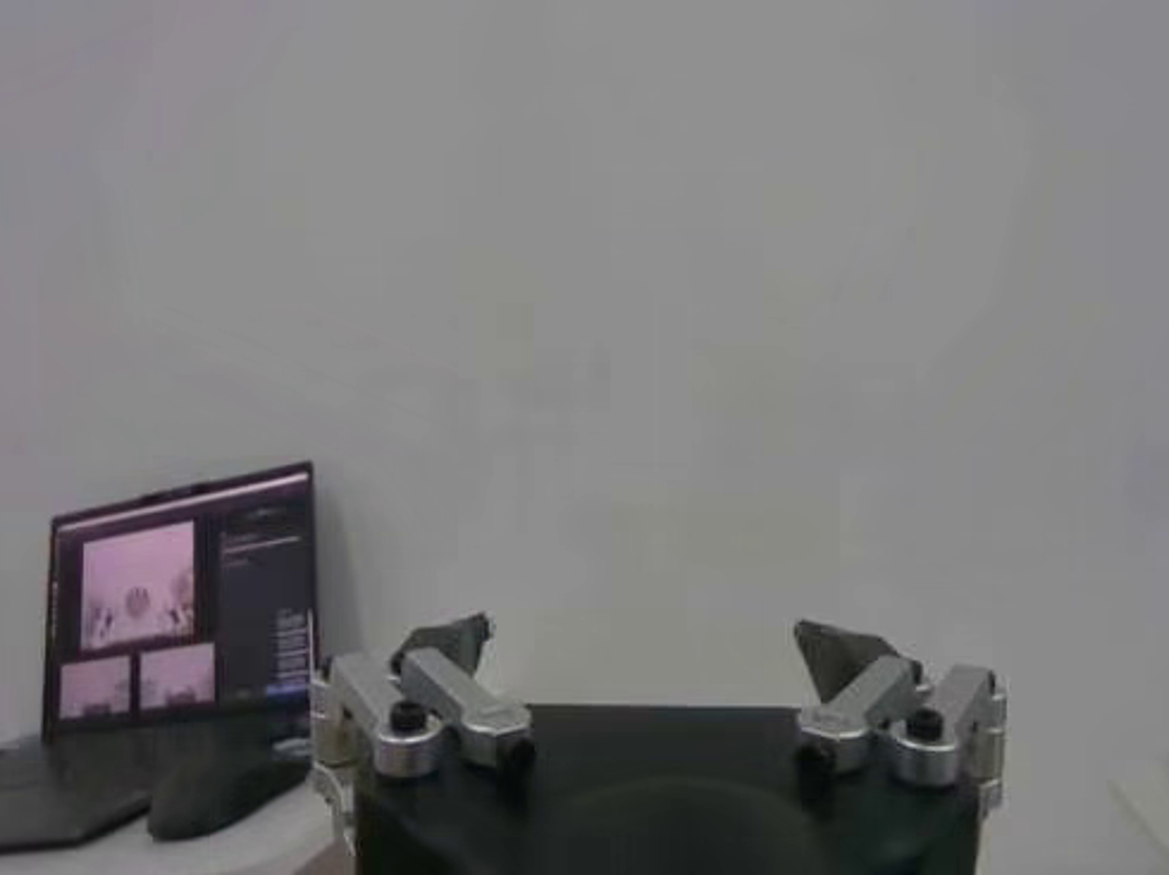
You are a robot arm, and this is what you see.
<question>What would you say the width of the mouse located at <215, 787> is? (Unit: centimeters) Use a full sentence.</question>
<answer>To fit around the mouse located at <215, 787>, the fingers should spread 4.6 centimeters.</answer>
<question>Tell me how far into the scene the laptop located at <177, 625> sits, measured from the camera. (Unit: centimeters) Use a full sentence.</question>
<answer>Looking through the camera, the laptop located at <177, 625> is about 82.3 centimeters away.</answer>
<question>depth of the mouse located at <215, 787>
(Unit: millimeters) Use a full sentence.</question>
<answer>In camera coordinates, the mouse located at <215, 787> has a depth of 506 millimeters.</answer>
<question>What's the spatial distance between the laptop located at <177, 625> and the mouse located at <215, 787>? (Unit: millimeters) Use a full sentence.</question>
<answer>Taking depth into account, the laptop located at <177, 625> and the mouse located at <215, 787> are 377 millimeters apart.</answer>
